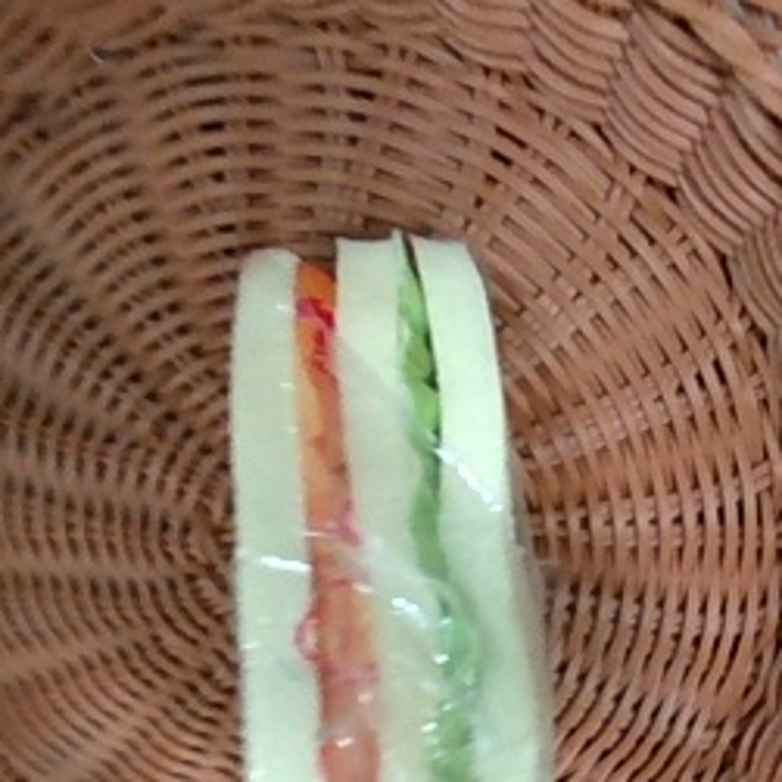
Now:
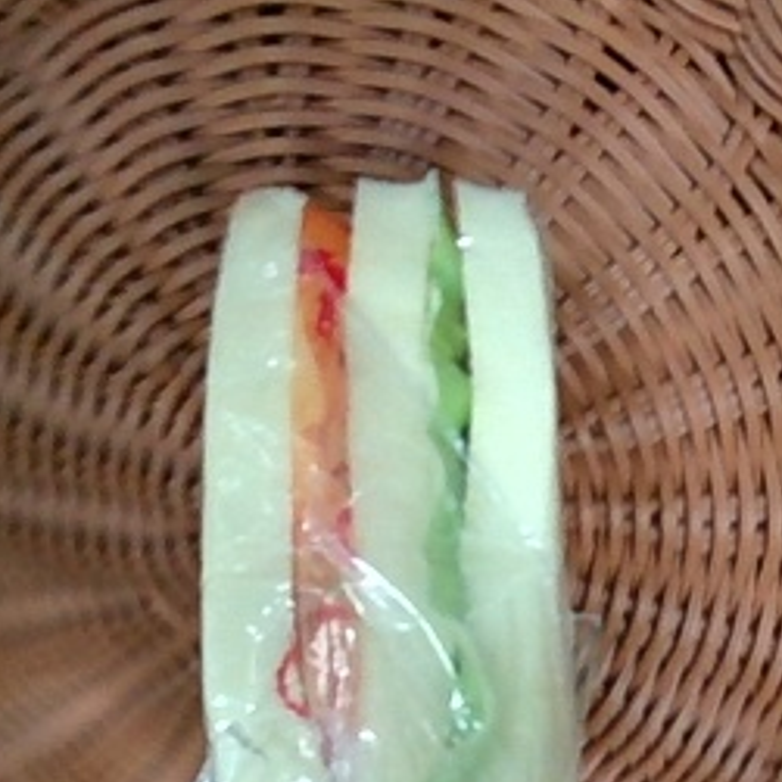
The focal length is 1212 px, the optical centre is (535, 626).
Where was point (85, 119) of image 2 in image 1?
[65, 232]
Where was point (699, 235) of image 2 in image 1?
[594, 278]
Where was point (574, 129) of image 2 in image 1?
[479, 200]
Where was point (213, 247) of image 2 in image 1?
[184, 328]
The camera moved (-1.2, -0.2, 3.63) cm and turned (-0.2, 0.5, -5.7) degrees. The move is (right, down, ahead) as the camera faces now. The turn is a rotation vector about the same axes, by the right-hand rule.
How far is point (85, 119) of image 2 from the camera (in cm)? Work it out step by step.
Match in image 1: (65, 232)
Lens distortion: small
Without the rotation = (65, 232) rotated by (0.2, -0.5, 5.7) degrees = (94, 181)
Shift in y = 181 - 119 = 62 px
Pixels from centre = 181 - 626 = -445 px
Depth = (focal length * move down - pixels from centre * move ahead) / shift = (1212 * (-0.2) - (-445) * 3.63) / 62 = (-242.4 - (-1615.35)) / 62 = 1372.95 / 62 = 22.1 cm
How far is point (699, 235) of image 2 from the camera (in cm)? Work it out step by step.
Match in image 1: (594, 278)
Lens distortion: small
Without the rotation = (594, 278) rotated by (0.2, -0.5, 5.7) degrees = (618, 281)
Shift in x = 618 - 699 = -81 px
Pixels from centre = 618 - 535 = 83 px
Depth = (focal length * move right - pixels from centre * move ahead) / shift = (1212 * (-1.2) - 83 * 3.63) / (-81) = (-1454.4 - 301.29) / (-81) = -1755.69 / (-81) = 21.7 cm
